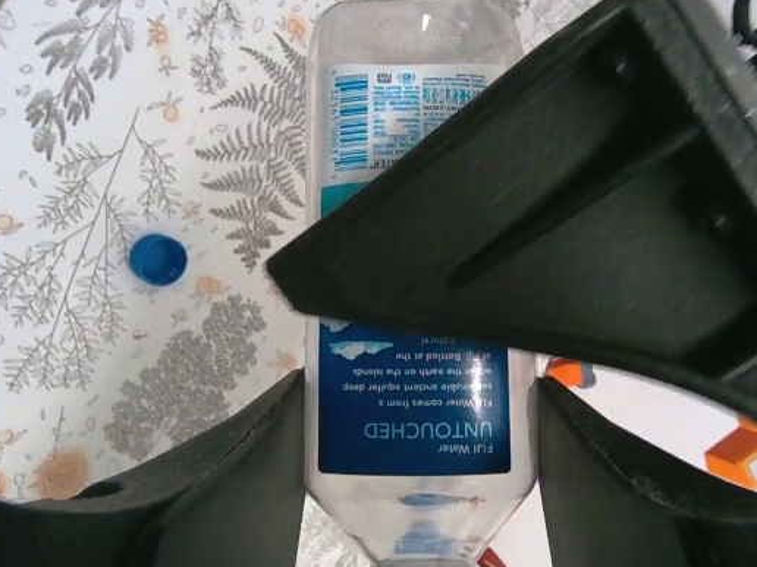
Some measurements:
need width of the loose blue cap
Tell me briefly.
3.5 centimeters or so.
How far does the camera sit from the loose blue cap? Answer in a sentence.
The loose blue cap sits about 35.0 centimeters away.
